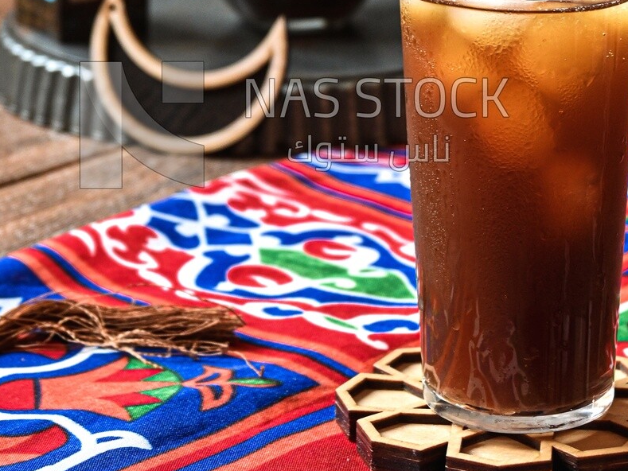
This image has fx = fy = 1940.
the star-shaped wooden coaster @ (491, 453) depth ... 60.1 centimeters.
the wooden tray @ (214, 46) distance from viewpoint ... 90.3 centimeters.
